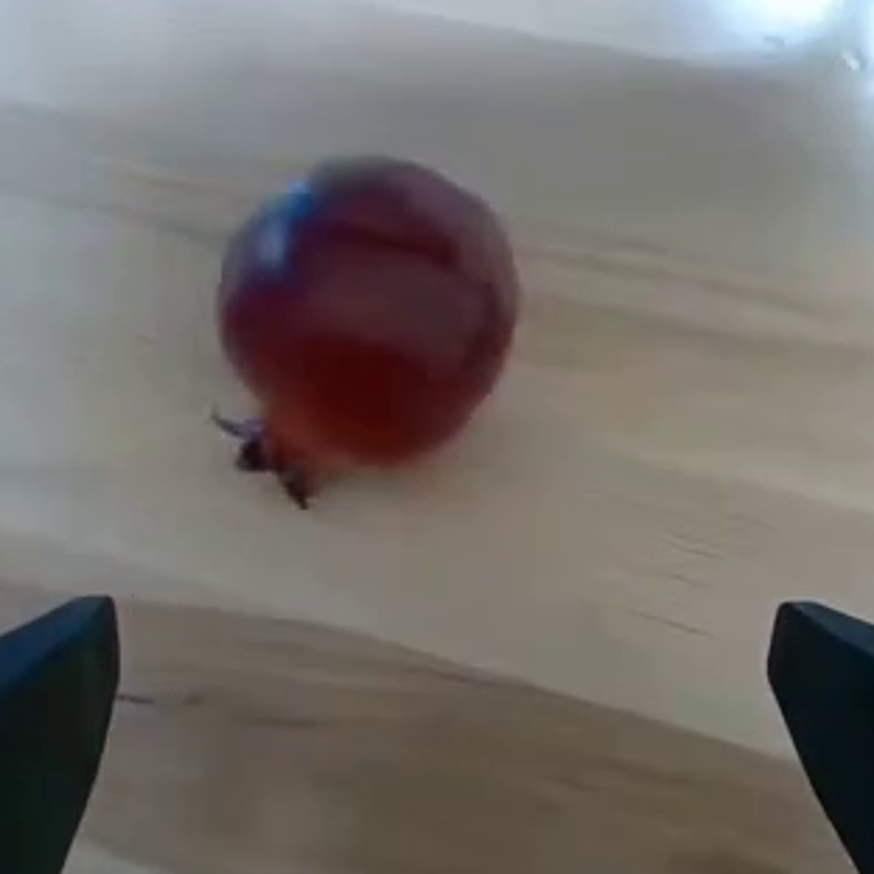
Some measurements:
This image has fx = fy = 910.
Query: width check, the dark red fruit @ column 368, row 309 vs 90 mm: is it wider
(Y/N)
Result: N
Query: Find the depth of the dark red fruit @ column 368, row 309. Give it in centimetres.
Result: 13.1
